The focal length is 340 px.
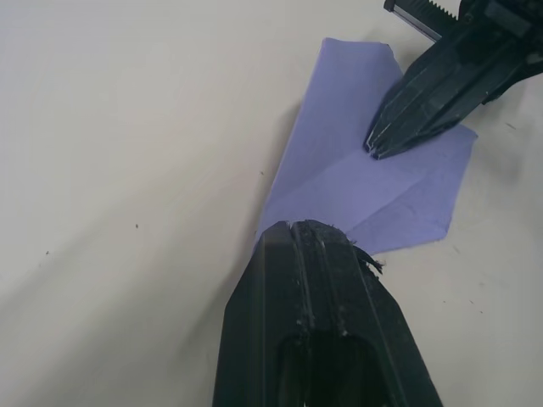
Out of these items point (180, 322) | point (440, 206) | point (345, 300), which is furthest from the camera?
point (440, 206)

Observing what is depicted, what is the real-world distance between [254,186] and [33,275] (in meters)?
0.071

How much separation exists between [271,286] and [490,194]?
0.131 metres

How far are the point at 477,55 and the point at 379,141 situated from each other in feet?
0.167

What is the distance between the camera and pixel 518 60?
0.122m

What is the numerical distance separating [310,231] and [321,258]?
11mm

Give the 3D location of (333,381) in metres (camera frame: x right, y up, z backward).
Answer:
(0.010, -0.030, -0.056)

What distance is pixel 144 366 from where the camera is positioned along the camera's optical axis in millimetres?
84

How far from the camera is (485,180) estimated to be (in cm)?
15.0

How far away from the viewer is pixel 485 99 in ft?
0.413

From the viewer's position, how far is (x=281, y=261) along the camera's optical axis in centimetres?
6.7

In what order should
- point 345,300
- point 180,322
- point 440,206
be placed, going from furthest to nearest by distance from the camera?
point 440,206 → point 180,322 → point 345,300

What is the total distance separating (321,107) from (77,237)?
9.3cm

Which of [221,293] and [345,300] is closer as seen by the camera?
[345,300]

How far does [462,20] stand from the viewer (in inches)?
5.09

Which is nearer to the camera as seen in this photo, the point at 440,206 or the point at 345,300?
the point at 345,300

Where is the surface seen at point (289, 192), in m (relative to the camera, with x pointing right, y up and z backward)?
(0.006, 0.003, -0.109)

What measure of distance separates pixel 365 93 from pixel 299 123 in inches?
1.25

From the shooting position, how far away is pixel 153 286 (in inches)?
3.70

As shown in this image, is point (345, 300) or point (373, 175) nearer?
point (345, 300)

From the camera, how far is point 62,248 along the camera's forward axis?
0.096m

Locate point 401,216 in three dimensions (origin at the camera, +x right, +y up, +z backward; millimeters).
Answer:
(48, -5, -122)

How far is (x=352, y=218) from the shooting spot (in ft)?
0.371
